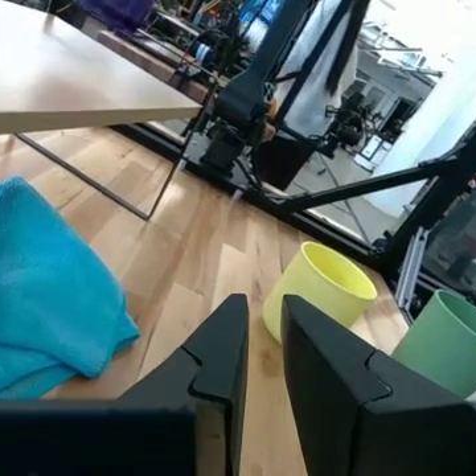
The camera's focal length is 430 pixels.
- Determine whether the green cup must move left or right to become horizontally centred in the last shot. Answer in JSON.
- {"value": "left"}
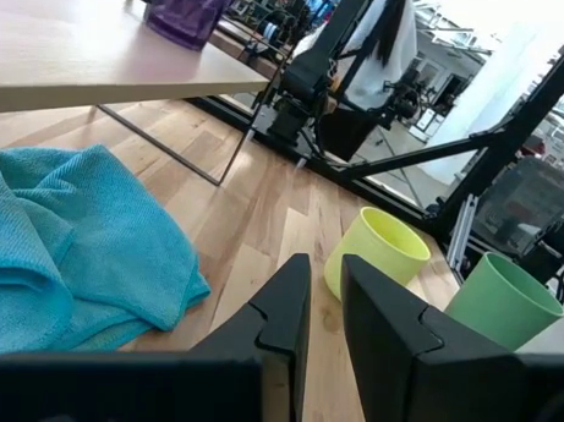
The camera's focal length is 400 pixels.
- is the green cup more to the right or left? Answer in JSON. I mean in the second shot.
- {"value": "right"}
